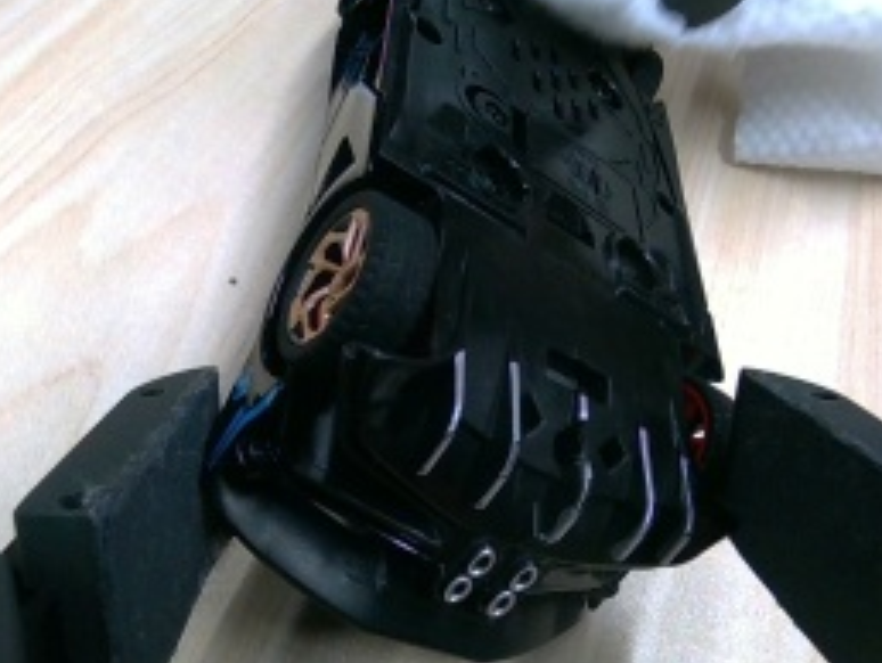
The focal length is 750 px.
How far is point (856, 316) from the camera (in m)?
0.160
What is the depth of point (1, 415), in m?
0.122
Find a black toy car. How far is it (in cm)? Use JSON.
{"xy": [456, 459], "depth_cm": 7.1}
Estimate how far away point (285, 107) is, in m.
0.166
